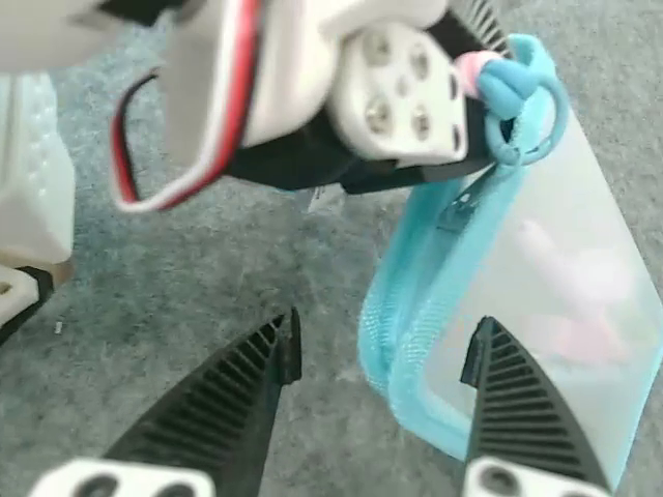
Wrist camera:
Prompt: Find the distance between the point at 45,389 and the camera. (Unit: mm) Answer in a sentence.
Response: In this image, the depth of the point at 45,389 is roughly 180 mm.

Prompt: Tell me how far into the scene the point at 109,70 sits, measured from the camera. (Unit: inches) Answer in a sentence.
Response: The estimated depth of the point at 109,70 from the camera is 9 in.

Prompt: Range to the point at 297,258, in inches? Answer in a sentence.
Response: The z-distance from the camera to the point at 297,258 is 9 in.

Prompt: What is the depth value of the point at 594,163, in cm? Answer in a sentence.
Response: The camera is separated from the point at 594,163 by 30 cm.

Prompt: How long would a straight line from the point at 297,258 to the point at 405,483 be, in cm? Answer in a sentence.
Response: The actual distance between the point at 297,258 and the point at 405,483 is close to 11 cm.

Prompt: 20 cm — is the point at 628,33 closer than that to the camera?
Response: No.

